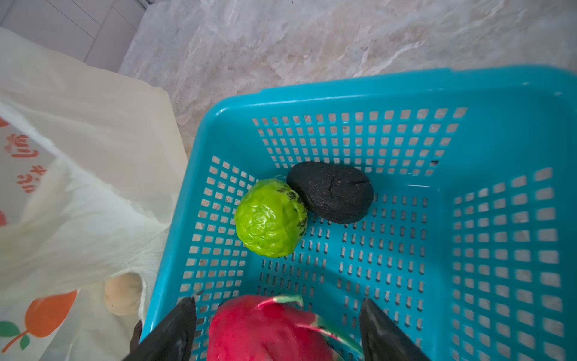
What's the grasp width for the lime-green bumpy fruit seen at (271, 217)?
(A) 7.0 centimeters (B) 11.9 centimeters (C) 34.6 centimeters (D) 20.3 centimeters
(A)
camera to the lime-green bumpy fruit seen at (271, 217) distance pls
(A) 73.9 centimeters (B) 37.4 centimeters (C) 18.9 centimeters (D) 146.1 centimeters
(C)
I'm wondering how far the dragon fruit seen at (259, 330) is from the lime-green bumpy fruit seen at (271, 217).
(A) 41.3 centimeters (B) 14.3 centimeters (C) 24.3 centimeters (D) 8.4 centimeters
(D)
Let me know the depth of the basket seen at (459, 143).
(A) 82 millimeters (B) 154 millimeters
(B)
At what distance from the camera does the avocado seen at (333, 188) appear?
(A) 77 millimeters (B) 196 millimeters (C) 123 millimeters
(B)
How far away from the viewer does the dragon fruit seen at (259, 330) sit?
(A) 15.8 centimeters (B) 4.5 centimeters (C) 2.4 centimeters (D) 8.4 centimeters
(A)
